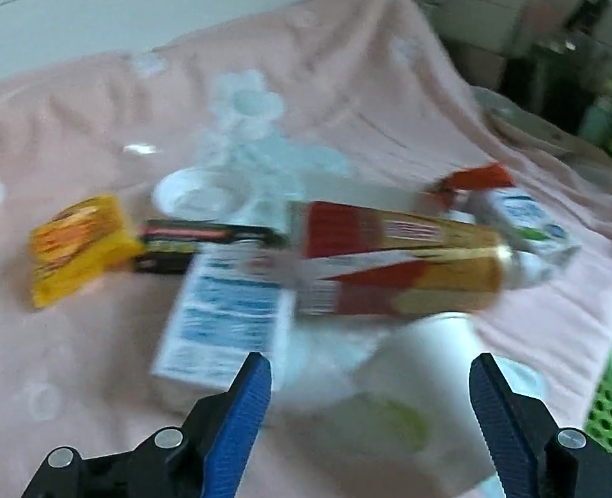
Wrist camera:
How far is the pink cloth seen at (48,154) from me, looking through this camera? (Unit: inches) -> The pink cloth seen at (48,154) sits about 13.4 in away.
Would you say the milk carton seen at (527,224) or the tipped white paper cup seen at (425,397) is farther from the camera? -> The milk carton is deeper.
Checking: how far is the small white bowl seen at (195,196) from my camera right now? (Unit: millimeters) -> 375 mm or so.
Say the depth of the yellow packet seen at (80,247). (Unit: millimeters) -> 268 mm.
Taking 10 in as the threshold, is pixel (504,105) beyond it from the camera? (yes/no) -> Yes.
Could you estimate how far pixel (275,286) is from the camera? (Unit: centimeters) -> 23.9 cm, roughly.
